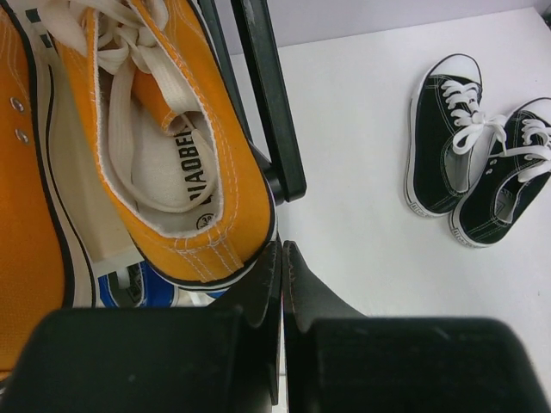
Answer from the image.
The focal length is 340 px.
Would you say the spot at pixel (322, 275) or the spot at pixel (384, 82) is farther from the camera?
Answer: The spot at pixel (384, 82) is the more distant one.
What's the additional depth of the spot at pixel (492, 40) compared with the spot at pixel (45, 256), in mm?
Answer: by 425 millimeters
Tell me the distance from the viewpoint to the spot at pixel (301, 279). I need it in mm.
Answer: I'd say 99 millimeters.
